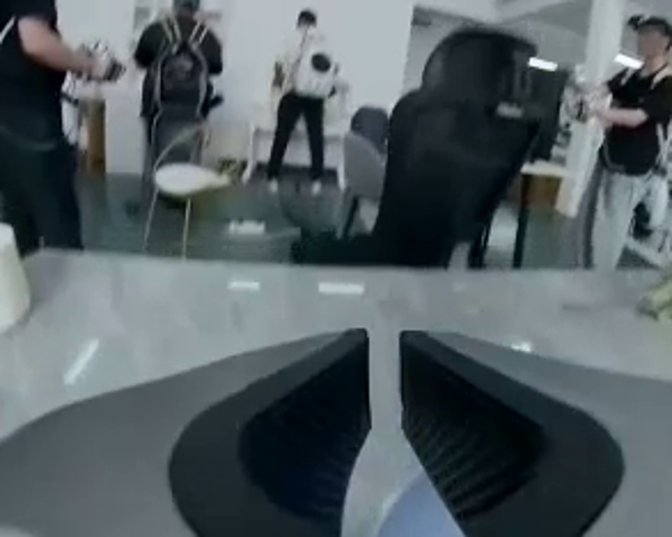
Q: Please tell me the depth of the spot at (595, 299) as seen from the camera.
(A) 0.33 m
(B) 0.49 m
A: B
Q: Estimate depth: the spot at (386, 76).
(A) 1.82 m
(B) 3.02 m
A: B
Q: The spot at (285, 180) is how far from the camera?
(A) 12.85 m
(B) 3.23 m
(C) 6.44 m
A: B
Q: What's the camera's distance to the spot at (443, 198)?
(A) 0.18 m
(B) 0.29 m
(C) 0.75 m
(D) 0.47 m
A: C
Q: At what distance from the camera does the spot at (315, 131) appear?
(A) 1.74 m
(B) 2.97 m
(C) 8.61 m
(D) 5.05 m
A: B
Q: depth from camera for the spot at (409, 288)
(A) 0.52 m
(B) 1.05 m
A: A
